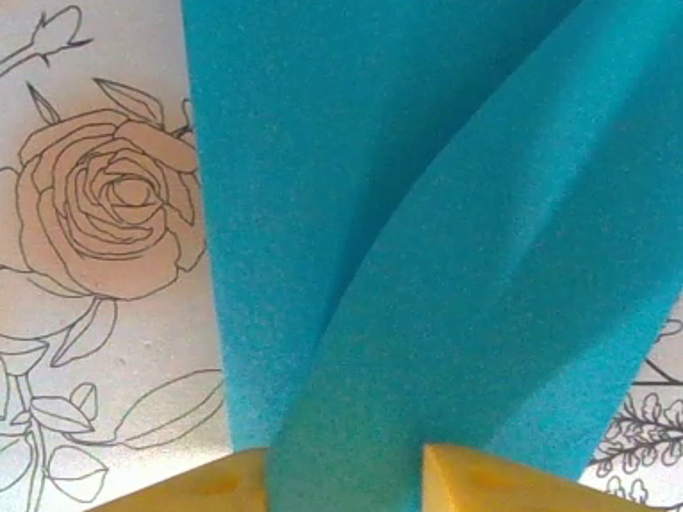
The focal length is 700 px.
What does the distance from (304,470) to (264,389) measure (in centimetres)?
1.2

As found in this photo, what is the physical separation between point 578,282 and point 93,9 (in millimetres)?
70

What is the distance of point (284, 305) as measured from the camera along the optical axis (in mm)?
93

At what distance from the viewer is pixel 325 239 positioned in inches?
3.52

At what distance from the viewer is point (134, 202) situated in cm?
9.2

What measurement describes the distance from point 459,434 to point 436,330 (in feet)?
0.050

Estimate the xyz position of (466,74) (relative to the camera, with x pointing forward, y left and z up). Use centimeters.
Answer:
(8.2, -1.5, 2.2)

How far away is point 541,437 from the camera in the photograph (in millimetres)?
95

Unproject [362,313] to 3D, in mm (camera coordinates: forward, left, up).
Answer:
(91, -3, -7)

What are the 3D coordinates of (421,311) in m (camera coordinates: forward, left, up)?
(0.090, -0.010, -0.007)

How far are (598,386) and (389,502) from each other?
0.033m

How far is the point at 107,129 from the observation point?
0.089 m

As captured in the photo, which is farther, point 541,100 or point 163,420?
point 163,420

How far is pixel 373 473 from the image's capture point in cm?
9.7

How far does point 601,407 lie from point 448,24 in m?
0.055

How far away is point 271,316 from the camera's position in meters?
0.093

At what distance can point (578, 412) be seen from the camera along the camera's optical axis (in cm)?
9.5

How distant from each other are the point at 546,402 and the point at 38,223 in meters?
0.072

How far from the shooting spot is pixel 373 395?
9.4cm
